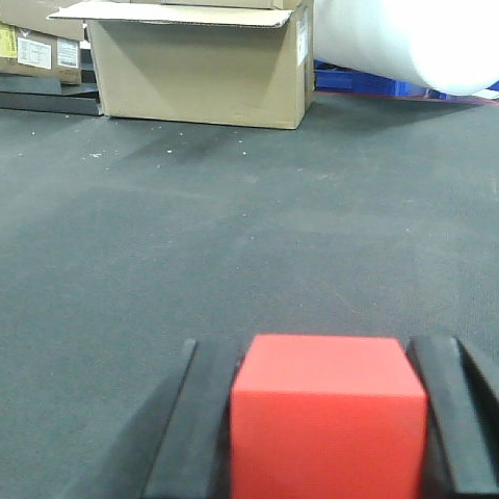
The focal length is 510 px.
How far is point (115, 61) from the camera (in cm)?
109.2
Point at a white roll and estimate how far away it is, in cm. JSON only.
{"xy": [454, 47], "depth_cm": 108.5}
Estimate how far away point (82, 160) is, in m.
0.94
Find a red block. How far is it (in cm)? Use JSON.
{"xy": [330, 410], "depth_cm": 8.6}
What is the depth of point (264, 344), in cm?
10.3
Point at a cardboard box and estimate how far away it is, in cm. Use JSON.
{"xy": [202, 64], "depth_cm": 106.9}
